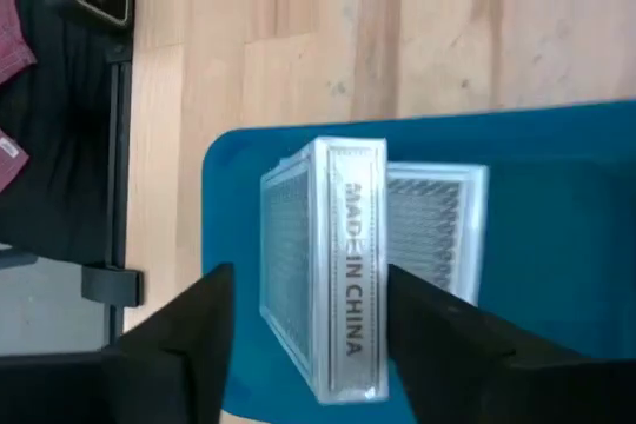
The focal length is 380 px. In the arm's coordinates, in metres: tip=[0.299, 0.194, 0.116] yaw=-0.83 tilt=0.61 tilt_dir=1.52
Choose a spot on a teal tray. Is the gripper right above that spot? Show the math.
Teal tray: pixel (554, 212)
Going straight down, the gripper lands at: (309, 278)
Error right in the image: about 0.079 m
Error up in the image: about 0.024 m
Image right, in the arm's axes = (cos(yaw), sin(yaw)) = (cos(-0.83), sin(-0.83)) = (0.675, -0.738)
Image up, in the arm's axes = (-sin(yaw), cos(yaw)) = (0.738, 0.675)
Move = error right * image right + error up * image up = 0.079 * (0.675, -0.738) + 0.024 * (0.738, 0.675) = (0.071, -0.042) m
New position = tip + move = (0.299, 0.194) + (0.071, -0.042) = (0.370, 0.152) m
Length of the move = sqrt(0.071^2 + (-0.042)^2) = 0.082 m
Lined up (within 0.02 m)? 0.082 >= 0.02, so no
